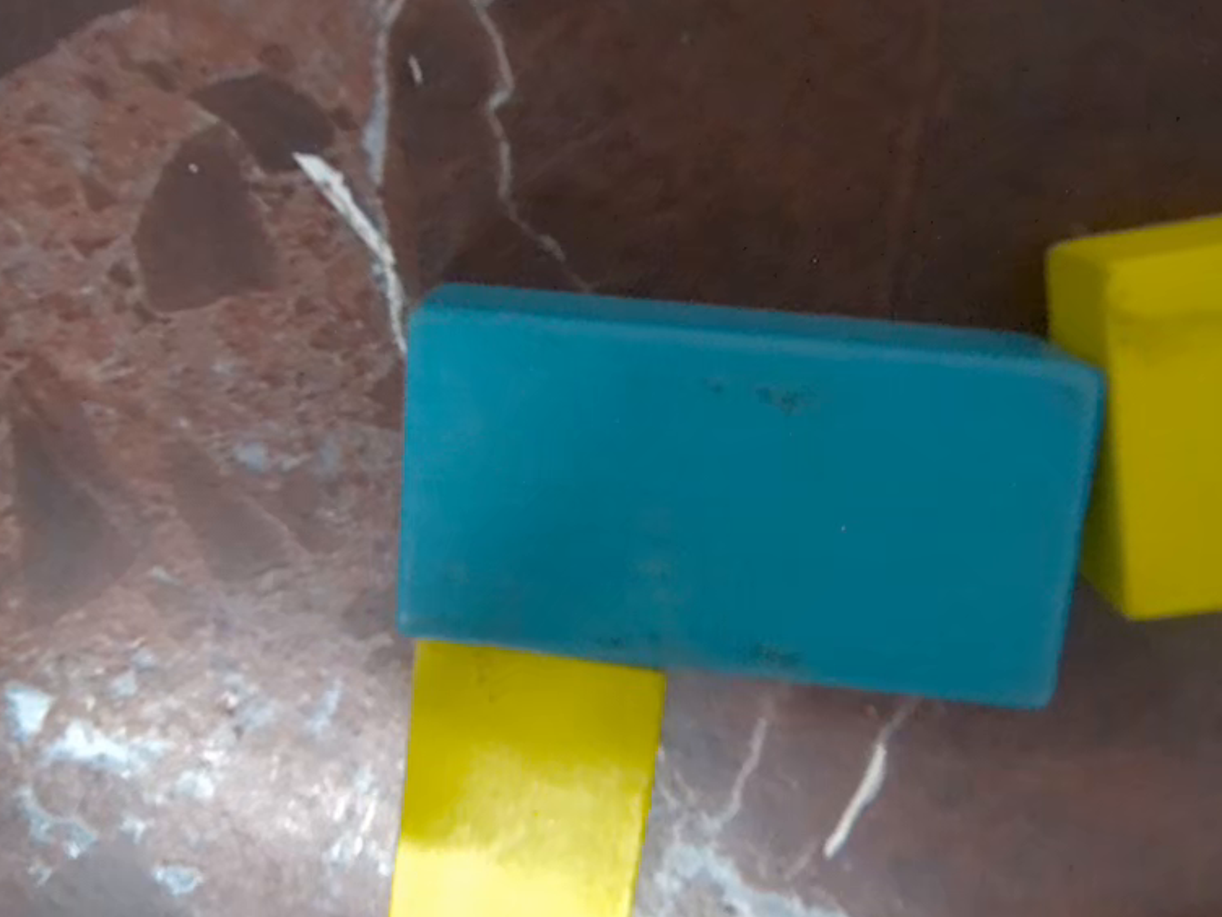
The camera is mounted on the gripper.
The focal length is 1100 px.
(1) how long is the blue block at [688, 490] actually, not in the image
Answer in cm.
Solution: That's around 6.0 centimetres.
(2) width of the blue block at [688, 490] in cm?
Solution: roughly 3.1 centimetres
